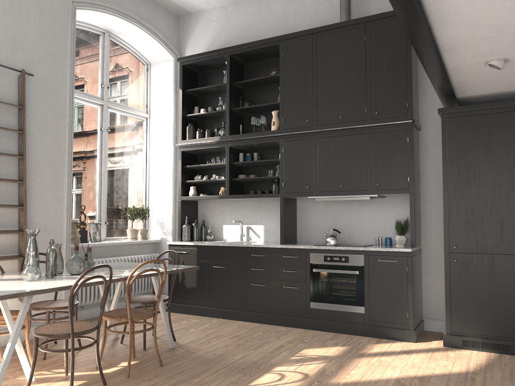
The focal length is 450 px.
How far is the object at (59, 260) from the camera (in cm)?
381.1
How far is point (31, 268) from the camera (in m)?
3.314
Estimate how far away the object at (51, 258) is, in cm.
367.8
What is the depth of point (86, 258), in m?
3.917
